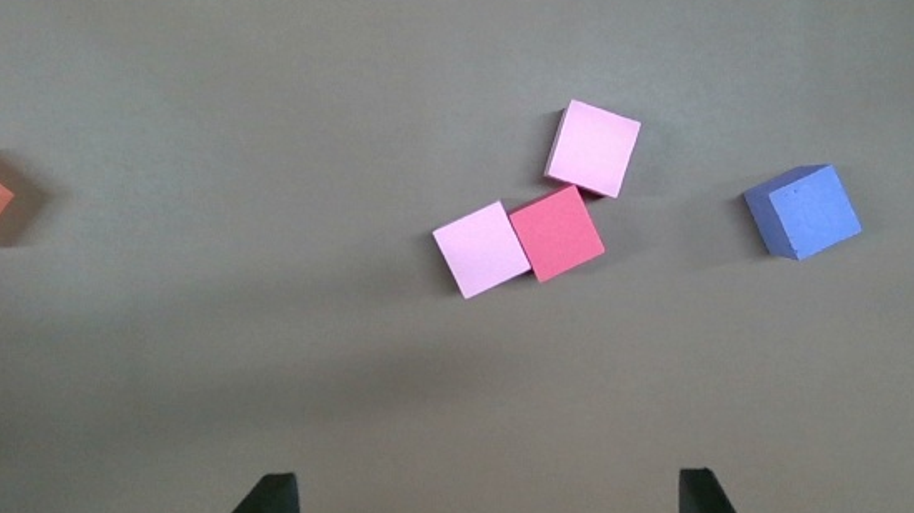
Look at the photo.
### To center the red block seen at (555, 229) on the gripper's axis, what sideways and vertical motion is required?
Right by 1.2 inches / up by 1.2 inches

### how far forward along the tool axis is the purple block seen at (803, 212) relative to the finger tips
14.2 inches

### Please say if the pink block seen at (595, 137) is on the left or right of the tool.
Right

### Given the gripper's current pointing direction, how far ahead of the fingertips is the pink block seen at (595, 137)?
14.1 inches

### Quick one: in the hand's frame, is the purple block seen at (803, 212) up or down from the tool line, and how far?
Up by 1.7 inches

